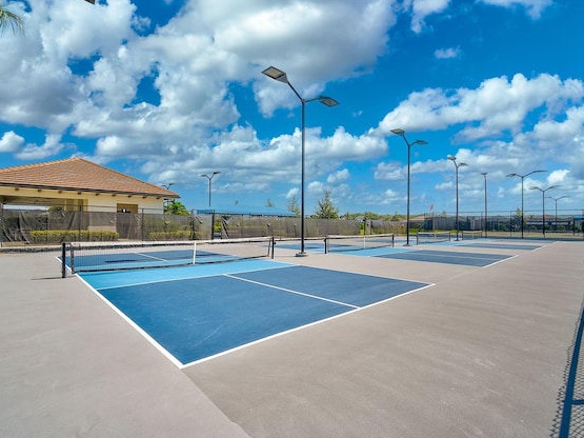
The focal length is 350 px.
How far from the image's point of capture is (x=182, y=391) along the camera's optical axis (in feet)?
11.8

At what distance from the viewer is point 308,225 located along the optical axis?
37450mm

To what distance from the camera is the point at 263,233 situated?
109ft

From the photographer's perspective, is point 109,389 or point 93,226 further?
point 93,226

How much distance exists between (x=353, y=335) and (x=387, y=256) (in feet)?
42.8

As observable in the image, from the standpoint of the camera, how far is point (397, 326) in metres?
5.82

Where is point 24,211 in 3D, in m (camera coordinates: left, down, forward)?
(16.11, -0.47, 21.55)

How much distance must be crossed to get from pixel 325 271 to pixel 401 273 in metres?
2.59

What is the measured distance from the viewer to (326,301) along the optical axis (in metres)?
7.77

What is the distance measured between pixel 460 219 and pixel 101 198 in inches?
2004

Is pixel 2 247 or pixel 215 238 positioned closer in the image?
pixel 2 247

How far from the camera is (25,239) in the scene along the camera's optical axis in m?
21.7

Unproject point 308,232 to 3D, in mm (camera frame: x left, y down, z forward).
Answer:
(-1793, 1393, 37418)

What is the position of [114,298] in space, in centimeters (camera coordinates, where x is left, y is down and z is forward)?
(399, 179, 800)

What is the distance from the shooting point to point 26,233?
21752 mm

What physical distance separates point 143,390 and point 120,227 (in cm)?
2526

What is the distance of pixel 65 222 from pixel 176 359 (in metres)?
23.0

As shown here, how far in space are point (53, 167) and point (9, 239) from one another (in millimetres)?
9915

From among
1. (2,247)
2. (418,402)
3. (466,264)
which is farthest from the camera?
(2,247)

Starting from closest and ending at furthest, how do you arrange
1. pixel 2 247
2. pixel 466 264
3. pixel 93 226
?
pixel 466 264 < pixel 2 247 < pixel 93 226

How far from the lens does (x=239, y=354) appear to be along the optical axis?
182 inches

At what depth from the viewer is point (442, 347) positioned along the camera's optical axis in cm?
485

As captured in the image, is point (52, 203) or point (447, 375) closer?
point (447, 375)
